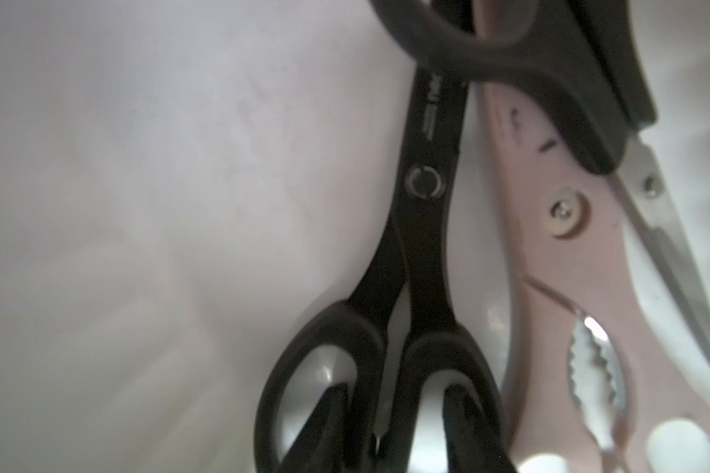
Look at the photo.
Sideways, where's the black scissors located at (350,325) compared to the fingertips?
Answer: 1.1 centimeters to the left
